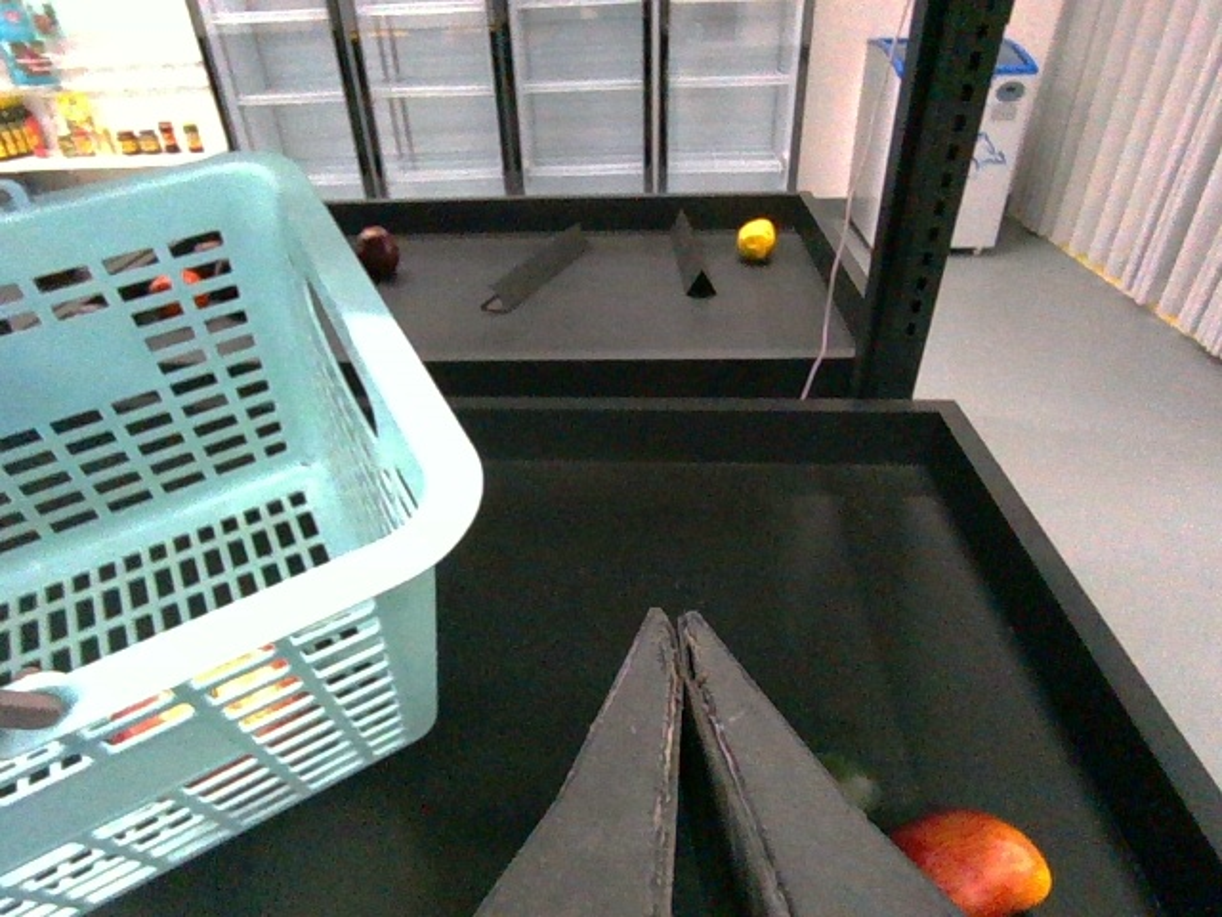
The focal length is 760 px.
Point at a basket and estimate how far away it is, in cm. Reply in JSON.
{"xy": [411, 411], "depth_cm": 24.3}
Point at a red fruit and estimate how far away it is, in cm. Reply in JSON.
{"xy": [974, 860], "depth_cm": 41.5}
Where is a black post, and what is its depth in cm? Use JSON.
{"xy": [936, 191], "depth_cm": 70.9}
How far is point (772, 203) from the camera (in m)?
1.495
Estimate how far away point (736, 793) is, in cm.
6.9
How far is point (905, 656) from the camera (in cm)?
61.3
